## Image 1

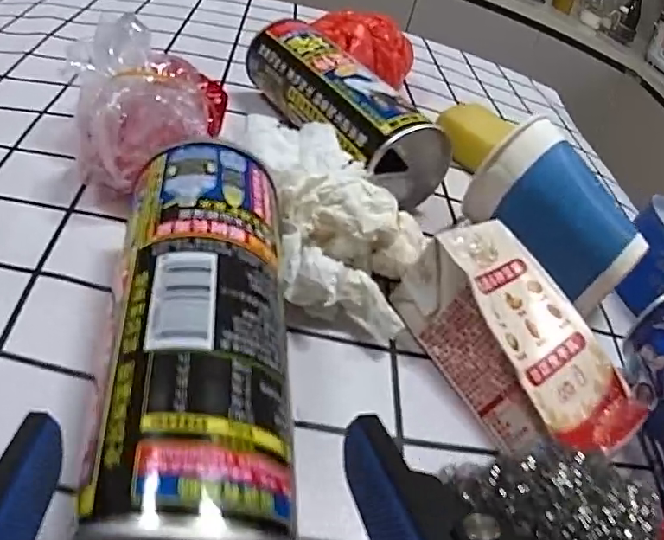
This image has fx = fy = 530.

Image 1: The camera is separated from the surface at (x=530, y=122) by 9 inches.
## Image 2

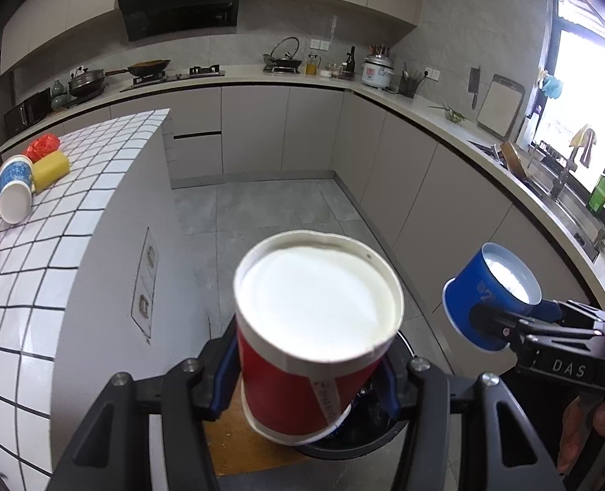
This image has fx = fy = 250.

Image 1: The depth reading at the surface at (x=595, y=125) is 68 inches.
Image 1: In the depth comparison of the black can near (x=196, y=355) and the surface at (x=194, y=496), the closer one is the surface at (x=194, y=496).
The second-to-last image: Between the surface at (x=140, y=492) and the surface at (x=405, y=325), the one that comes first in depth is the surface at (x=140, y=492).
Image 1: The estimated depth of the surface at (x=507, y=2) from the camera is 58 inches.
